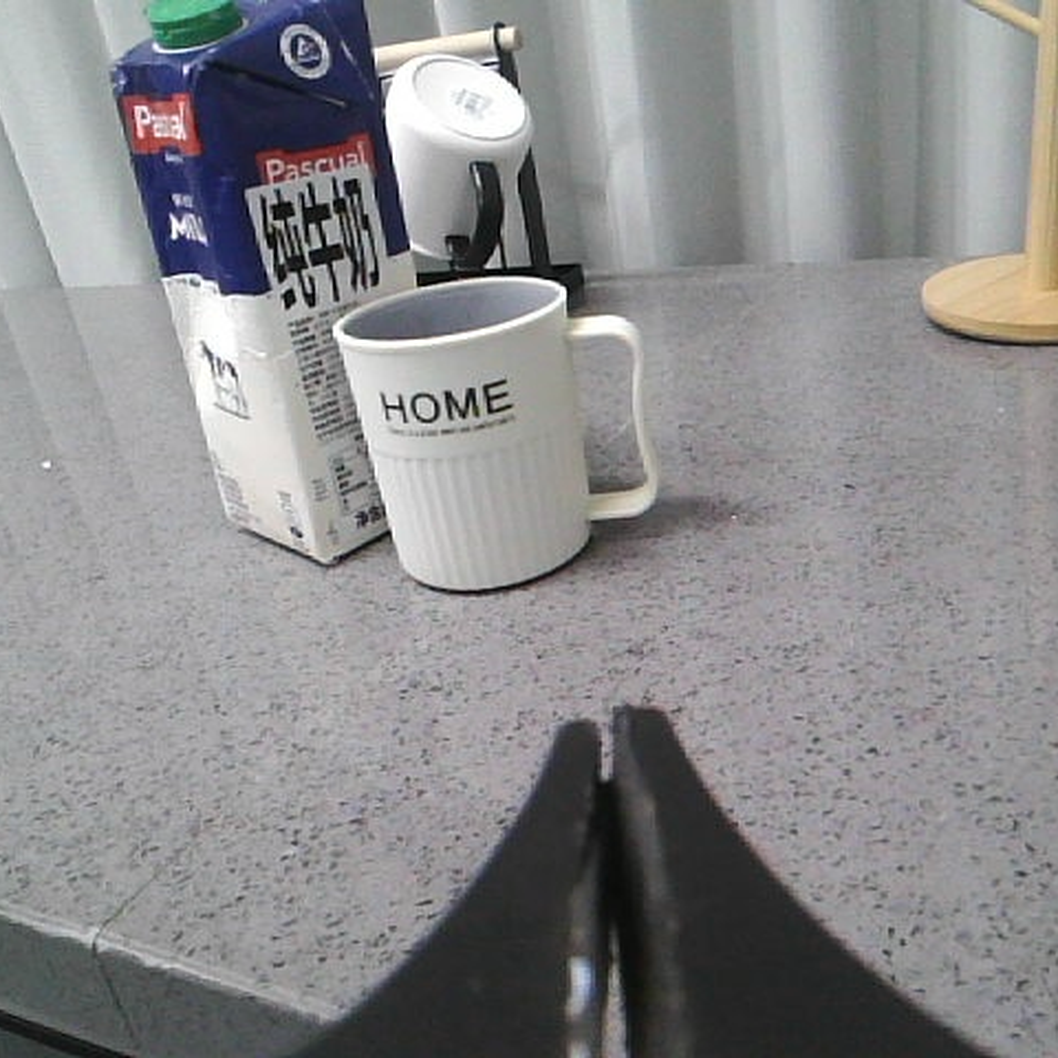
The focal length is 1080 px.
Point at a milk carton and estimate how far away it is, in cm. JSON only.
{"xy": [247, 100], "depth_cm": 36.0}
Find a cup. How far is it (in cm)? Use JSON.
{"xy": [459, 364], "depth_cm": 34.9}
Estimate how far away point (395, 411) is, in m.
0.362
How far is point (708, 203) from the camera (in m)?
0.795
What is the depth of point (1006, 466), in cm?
43.0
